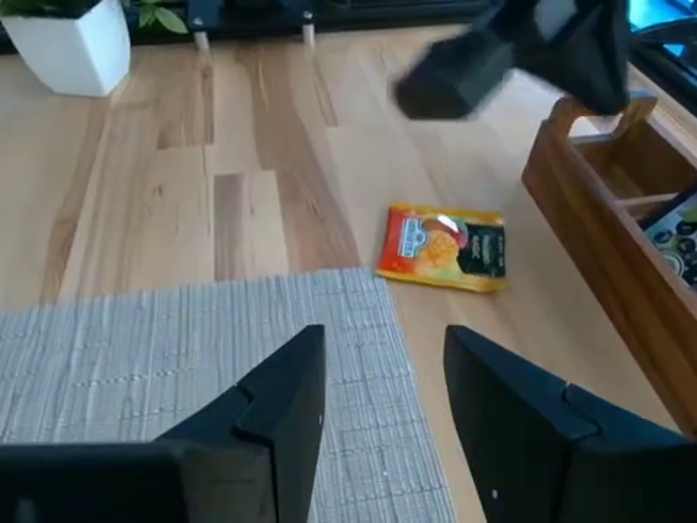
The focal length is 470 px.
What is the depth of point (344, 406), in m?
0.227
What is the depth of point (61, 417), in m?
0.220
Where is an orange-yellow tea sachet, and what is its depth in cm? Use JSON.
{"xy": [445, 241], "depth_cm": 30.0}
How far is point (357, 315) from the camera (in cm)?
26.2
